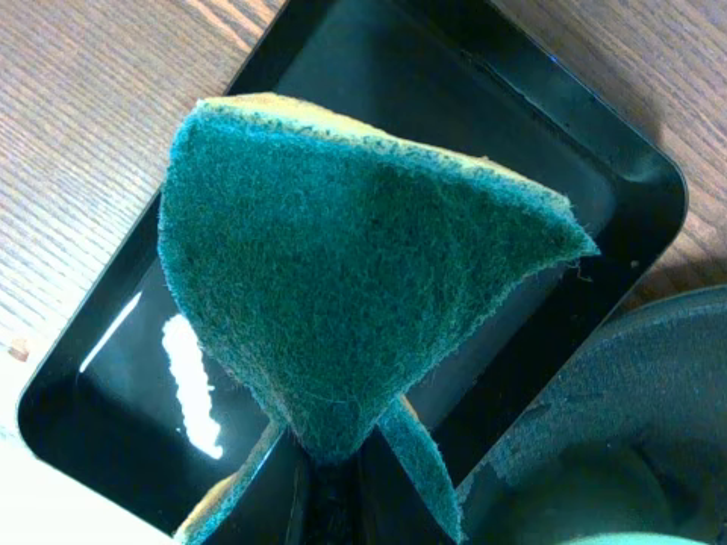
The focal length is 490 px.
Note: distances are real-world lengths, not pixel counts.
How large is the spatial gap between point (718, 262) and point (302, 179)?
276 millimetres

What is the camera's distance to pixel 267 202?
0.249ft

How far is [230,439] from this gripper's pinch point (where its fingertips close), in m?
0.187

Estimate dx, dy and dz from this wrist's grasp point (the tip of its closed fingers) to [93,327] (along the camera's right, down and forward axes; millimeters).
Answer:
(-122, -7, 131)

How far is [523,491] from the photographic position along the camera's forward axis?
283 millimetres

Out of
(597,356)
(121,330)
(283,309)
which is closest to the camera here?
(283,309)

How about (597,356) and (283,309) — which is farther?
(597,356)

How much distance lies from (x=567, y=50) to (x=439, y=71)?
0.206 feet

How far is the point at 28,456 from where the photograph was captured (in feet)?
0.830

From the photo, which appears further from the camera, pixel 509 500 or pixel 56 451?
pixel 509 500

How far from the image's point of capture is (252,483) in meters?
0.067

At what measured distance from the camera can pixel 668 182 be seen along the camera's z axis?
218 millimetres

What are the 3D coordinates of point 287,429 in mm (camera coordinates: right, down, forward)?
(-13, 26, 82)

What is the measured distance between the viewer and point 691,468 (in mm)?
290

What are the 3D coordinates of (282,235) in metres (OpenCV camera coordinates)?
(-0.013, -0.006, 0.076)

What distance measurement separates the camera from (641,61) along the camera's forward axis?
246mm

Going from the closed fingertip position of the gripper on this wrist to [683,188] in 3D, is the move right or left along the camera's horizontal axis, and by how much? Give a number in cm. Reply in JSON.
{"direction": "right", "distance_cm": 14.0}

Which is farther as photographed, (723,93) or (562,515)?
(562,515)

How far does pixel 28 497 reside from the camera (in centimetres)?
25.7

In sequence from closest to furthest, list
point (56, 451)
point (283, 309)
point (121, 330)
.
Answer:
point (283, 309), point (56, 451), point (121, 330)

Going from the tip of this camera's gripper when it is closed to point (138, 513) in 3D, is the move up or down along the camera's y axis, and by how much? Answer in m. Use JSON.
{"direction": "down", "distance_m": 0.078}

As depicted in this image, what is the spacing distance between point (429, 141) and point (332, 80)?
2.15 inches

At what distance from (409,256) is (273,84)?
179 mm

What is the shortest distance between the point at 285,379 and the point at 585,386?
0.241 meters

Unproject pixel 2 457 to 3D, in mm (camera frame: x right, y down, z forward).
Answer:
(-196, 101, 252)

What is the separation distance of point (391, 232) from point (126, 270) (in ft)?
0.600

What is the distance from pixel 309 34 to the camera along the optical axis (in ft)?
0.736
